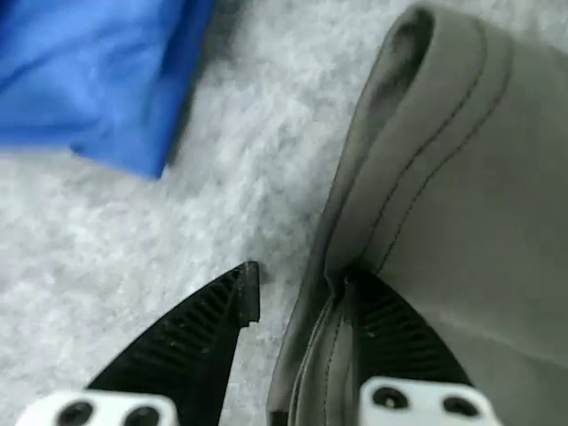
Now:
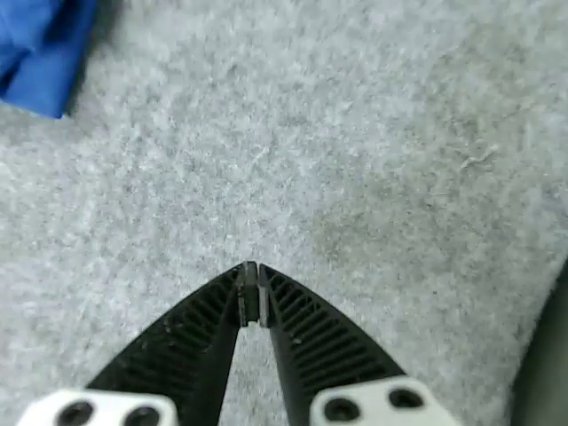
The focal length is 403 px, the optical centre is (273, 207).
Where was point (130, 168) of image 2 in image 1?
[251, 235]
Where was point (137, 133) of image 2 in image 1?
[261, 190]
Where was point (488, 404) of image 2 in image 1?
out of view
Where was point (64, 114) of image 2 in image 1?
[165, 167]
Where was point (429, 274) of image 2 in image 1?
out of view
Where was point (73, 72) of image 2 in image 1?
[178, 114]
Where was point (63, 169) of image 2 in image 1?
[163, 235]
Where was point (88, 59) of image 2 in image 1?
[198, 88]
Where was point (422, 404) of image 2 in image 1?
on the gripper
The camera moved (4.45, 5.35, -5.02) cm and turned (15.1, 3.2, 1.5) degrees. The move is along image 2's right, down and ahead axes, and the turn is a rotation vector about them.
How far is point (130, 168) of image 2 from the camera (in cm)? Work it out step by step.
Same point in image 1: (251, 235)
Lens distortion: small
Corrected for the turn = (251, 235) rotated by (-15.1, -3.2, -1.5) degrees = (229, 348)
Shift in y = 348 - 168 = 180 px
Pixels from centre = 348 - 207 = 141 px
Depth = (focal length * move down - pixels from centre * move ahead) / shift = (403 * 5.35 - 141 * (-5.02)) / 180 = (2156.05 - (-707.82)) / 180 = 2863.87 / 180 = 15.9 cm
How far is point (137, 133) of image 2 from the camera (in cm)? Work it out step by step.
Same point in image 1: (261, 190)
Lens distortion: small
Corrected for the turn = (261, 190) rotated by (-15.1, -3.2, -1.5) degrees = (239, 298)
Shift in y = 298 - 133 = 165 px
Pixels from centre = 298 - 207 = 91 px
Depth = (focal length * move down - pixels from centre * move ahead) / shift = (403 * 5.35 - 91 * (-5.02)) / 165 = (2156.05 - (-456.82)) / 165 = 2612.87 / 165 = 15.8 cm
